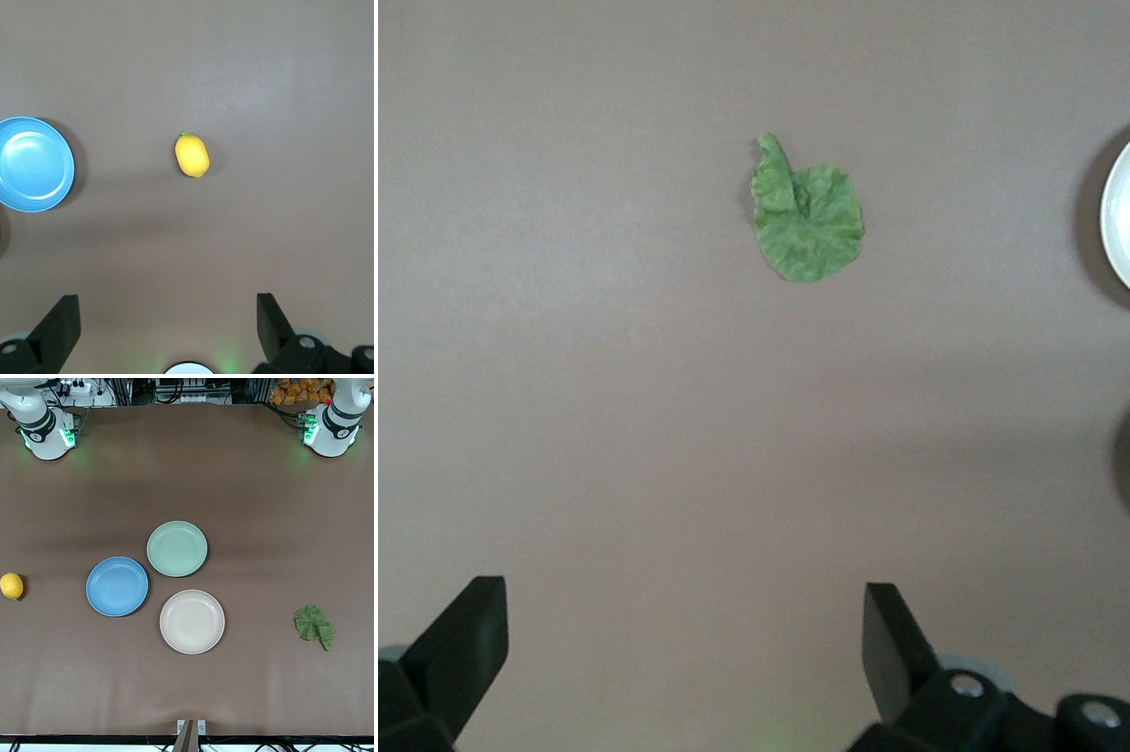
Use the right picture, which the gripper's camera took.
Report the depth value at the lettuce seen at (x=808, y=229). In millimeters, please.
~611 mm
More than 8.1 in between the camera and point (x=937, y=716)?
No
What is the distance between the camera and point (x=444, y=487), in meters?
~0.645 m
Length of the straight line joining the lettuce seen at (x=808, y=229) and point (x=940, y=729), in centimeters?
~55.4 cm
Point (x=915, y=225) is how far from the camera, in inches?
~24.2 in
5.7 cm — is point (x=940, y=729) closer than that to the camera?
No
